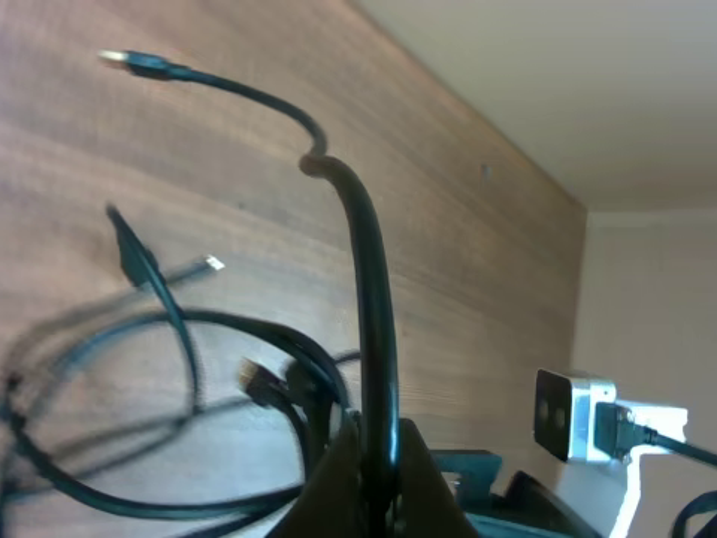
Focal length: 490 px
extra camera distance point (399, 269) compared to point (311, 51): 8.5 cm
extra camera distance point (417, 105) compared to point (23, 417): 24.7 cm
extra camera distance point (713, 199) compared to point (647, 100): 20.2 cm
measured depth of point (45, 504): 30.4 cm
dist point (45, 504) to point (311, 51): 39.7 cm
